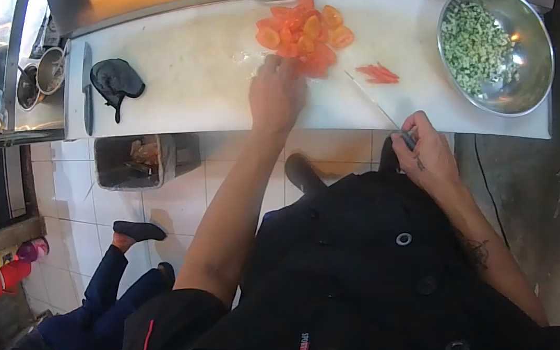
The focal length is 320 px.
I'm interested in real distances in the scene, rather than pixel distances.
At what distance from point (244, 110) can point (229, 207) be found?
251 mm

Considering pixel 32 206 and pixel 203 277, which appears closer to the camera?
pixel 203 277

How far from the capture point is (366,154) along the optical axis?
1.400m

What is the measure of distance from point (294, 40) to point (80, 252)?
2.075 metres

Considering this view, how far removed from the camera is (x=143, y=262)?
1.653 m

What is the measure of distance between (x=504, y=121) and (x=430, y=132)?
0.686ft

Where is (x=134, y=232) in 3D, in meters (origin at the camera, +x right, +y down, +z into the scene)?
(-0.752, 0.291, 1.518)

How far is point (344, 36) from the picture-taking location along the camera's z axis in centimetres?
56.3

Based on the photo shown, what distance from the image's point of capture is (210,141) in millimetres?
1529

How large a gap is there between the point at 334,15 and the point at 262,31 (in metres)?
0.144

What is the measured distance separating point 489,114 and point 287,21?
1.425 feet

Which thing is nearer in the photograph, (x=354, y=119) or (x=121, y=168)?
(x=354, y=119)

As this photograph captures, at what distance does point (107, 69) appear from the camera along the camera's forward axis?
0.634 metres

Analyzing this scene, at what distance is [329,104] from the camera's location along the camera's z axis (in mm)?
597

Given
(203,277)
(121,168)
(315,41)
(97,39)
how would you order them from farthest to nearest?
(121,168), (97,39), (315,41), (203,277)

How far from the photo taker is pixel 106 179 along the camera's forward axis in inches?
53.73

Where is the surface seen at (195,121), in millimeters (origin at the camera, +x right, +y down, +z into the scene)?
(-180, -114, 662)

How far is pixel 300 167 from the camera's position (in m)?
1.431

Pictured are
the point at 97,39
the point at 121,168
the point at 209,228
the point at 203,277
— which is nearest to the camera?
the point at 203,277

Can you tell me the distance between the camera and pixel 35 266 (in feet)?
6.408

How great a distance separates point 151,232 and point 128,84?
1149mm

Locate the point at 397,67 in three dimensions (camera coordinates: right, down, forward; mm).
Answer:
(222, -205, 561)
